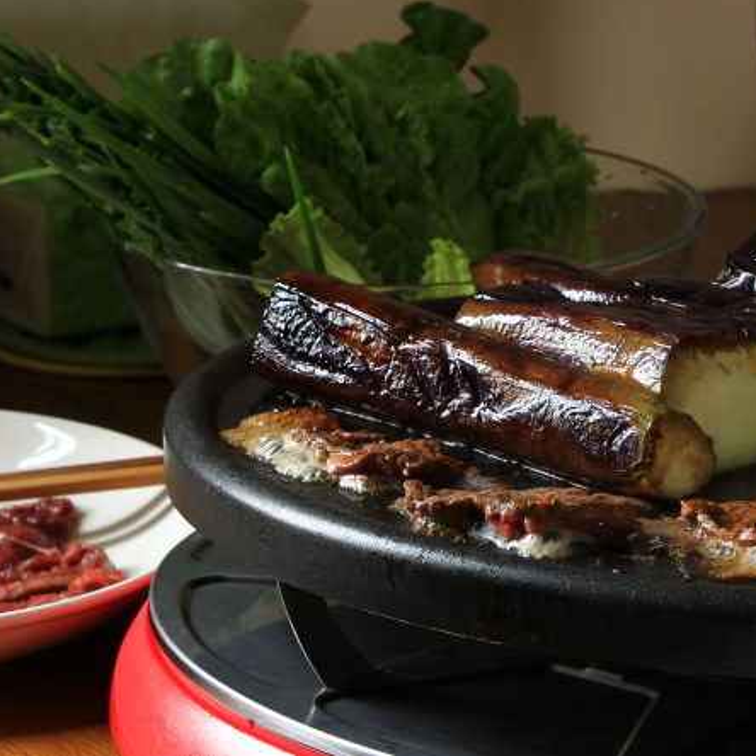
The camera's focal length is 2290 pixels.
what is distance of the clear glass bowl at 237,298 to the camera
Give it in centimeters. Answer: 93.6 centimeters, roughly.
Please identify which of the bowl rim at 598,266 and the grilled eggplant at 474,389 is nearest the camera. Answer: Looks like the grilled eggplant.
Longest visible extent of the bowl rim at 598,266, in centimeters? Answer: Around 25.0 centimeters long.
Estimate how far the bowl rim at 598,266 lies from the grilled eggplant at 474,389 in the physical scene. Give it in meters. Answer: Just about 0.217 meters.
